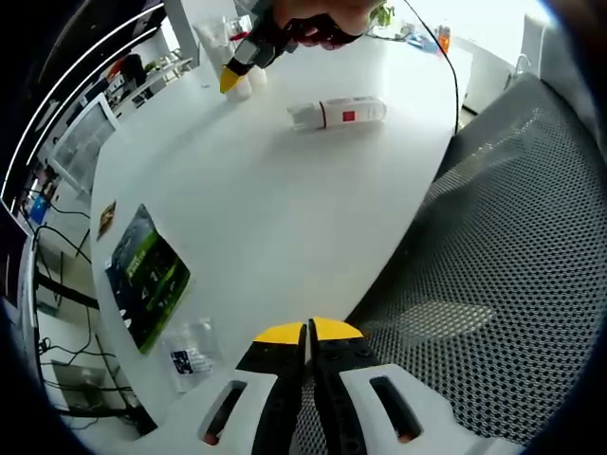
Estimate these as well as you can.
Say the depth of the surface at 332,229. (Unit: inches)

The depth is 6.3 inches.

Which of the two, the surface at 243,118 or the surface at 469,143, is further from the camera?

The surface at 243,118, I'd say.

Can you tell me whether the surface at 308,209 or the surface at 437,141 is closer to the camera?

Closer: the surface at 308,209

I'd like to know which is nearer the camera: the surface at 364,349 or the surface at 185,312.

The surface at 364,349 is closer.

